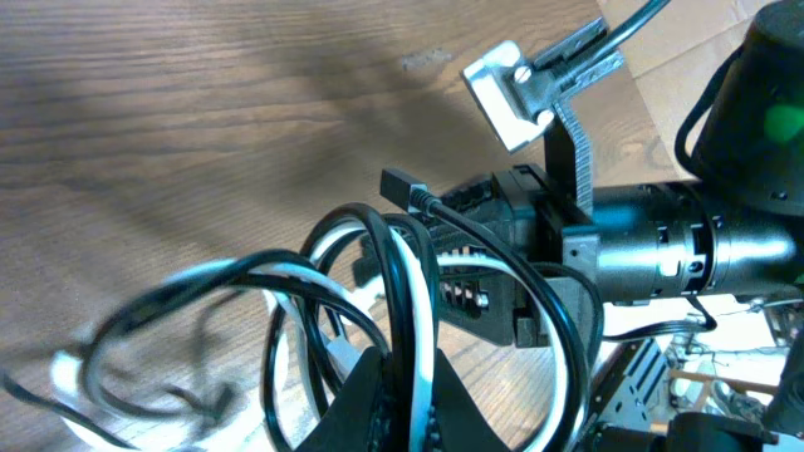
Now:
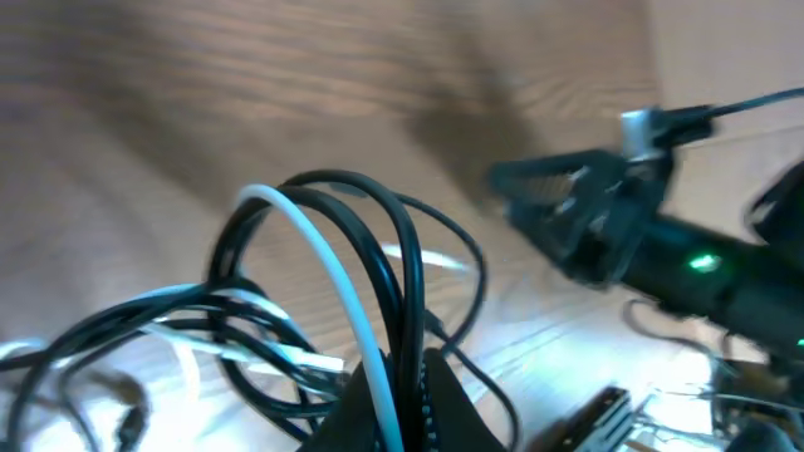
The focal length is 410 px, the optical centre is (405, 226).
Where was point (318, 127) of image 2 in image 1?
[241, 161]
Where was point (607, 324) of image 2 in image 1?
hidden
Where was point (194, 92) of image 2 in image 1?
[99, 163]
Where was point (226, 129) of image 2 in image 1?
[144, 190]
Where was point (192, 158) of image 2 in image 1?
[115, 228]
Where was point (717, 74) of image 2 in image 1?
out of view
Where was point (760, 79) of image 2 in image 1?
out of view
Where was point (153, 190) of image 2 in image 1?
[81, 270]
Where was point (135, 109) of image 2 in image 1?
[39, 197]
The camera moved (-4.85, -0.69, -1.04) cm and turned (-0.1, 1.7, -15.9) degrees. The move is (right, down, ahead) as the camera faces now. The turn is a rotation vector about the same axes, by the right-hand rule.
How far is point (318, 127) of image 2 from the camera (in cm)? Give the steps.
Match in image 1: (241, 161)
Lens distortion: small
Without the rotation = (241, 161) rotated by (0.1, -1.7, 15.9) degrees = (251, 115)
Parallax in x = 251 − 318 = -67 px
Pixels from centre = 251 − 405 = -154 px
Depth = (focal length × move right − pixels from centre × move ahead) / parallax = (410 × (-4.85) − (-154) × (-1.04)) / (-67) = (-1988.5 − 160.16) / (-67) = -2148.66 / (-67) = 32.1 cm
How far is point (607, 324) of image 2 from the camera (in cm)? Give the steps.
Match in image 1: hidden, so can't triangulate
Estimated depth ≈ 59.0 cm
